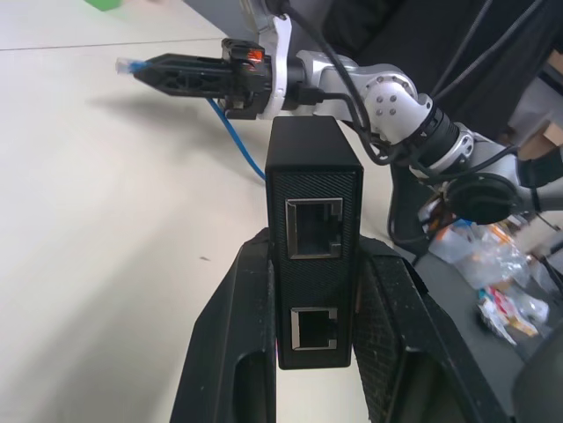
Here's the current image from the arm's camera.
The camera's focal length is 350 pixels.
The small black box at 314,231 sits 3.1 in from the camera.
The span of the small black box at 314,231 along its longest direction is 2.9 in.
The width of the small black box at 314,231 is 0.8 in.
